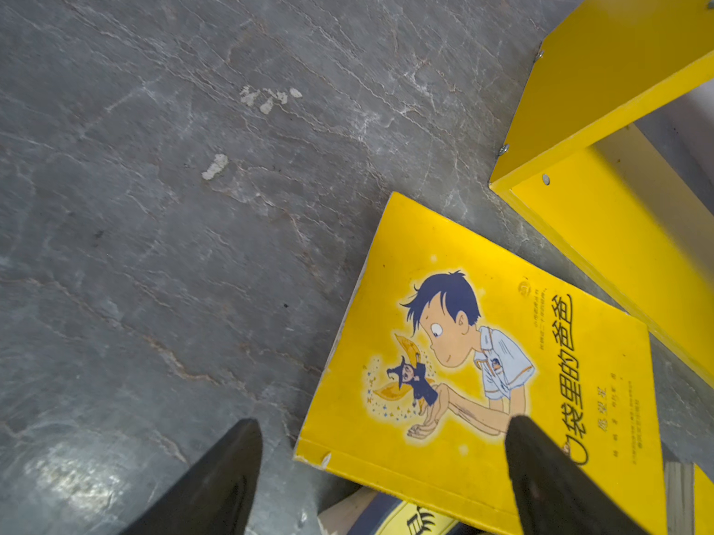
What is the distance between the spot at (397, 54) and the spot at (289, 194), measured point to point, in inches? That's roughly 5.6 inches.
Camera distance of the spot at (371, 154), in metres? The spot at (371, 154) sits about 0.212 metres away.
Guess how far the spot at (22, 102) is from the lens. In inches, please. Depth: 5.9 inches.
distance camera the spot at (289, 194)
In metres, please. Looks like 0.187 metres.
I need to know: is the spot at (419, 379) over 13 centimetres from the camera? Yes.
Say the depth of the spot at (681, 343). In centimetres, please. Approximately 28.9 centimetres.
